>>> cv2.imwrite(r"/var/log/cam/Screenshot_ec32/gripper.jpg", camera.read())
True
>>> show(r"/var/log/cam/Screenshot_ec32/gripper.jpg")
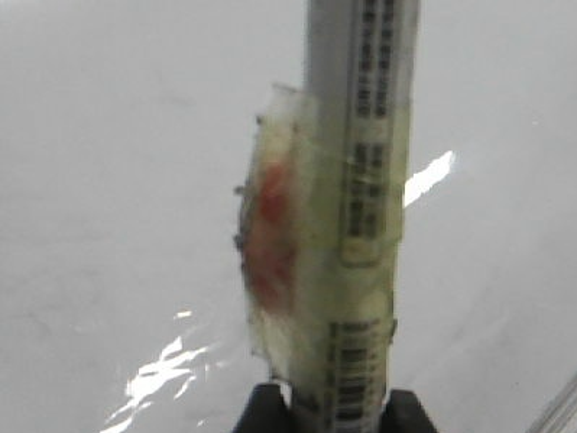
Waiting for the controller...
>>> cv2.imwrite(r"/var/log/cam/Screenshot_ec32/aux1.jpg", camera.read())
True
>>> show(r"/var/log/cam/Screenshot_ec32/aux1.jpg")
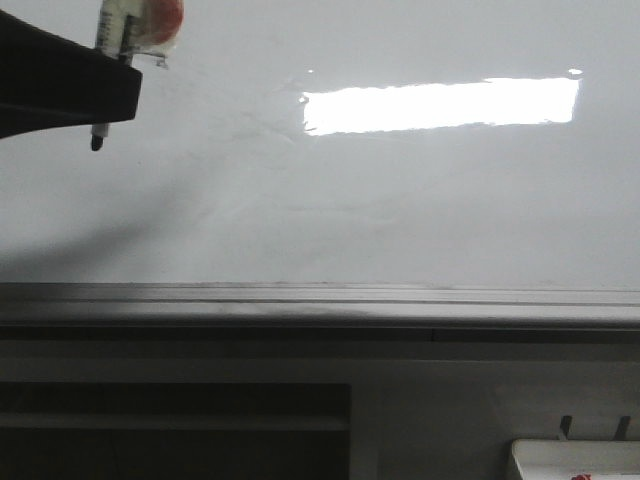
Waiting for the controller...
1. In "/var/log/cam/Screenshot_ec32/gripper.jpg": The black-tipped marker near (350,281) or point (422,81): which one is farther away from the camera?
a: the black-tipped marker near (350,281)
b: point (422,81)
b
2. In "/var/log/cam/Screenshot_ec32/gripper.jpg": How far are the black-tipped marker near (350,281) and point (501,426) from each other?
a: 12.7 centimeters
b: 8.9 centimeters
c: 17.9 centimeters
c
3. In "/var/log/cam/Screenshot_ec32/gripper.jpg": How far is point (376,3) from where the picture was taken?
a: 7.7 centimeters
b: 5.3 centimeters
a
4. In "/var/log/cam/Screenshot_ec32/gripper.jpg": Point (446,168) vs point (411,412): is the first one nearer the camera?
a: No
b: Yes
a
